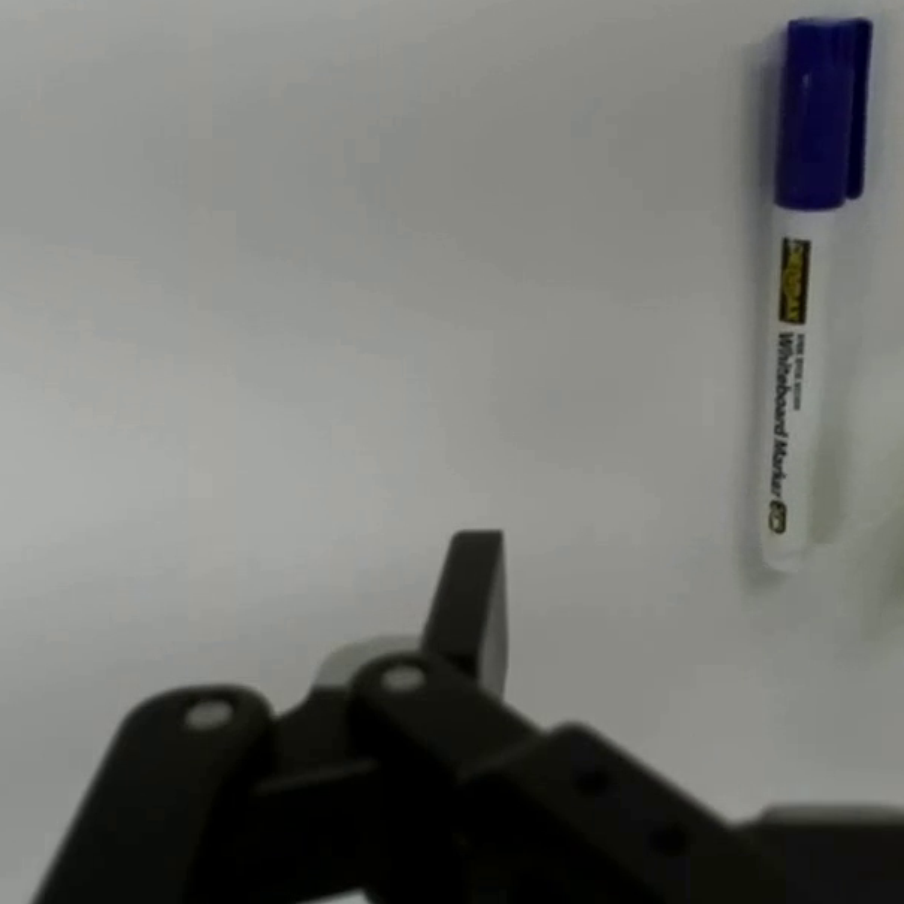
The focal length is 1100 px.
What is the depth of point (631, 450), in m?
0.276
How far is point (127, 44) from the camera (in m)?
0.229
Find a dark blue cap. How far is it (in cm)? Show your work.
Pixel: (830, 44)
Opposite edges: (818, 209), (829, 20)
Size in the image = sqrt((829 - 818)**2 + (209 - 20)**2) = 189 px
Actual size ~ 3.7 cm
Distance = focal length * actual size / size in the image = 1100 * 3.7 / 189 = 21.5 cm
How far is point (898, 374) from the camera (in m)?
0.268
